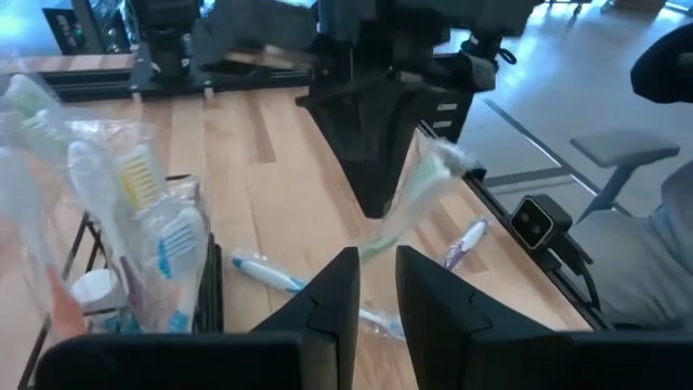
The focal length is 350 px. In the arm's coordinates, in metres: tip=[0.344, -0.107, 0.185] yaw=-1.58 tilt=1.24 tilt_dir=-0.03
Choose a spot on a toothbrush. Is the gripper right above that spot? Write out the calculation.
Toothbrush: pixel (20, 199)
Going straight down, the gripper lands: below the image
Error right in the image: about -0.151 m
Error up in the image: about 0.043 m
Image right, in the arm's axes = (cos(yaw), sin(yaw)) = (cos(-1.58), sin(-1.58)) = (-0.009, -1.000)
Image up, in the arm's axes = (-sin(yaw), cos(yaw)) = (1.000, -0.009)
Move = error right * image right + error up * image up = -0.151 * (-0.009, -1.000) + 0.043 * (1.000, -0.009) = (0.044, 0.151) m
Goal = tip + move = (0.344, -0.107) + (0.044, 0.151) = (0.388, 0.044) m
Distance to move = sqrt(0.044^2 + 0.151^2) = 0.157 m
Lined up (within 0.02 m)? 0.157 >= 0.02, so no
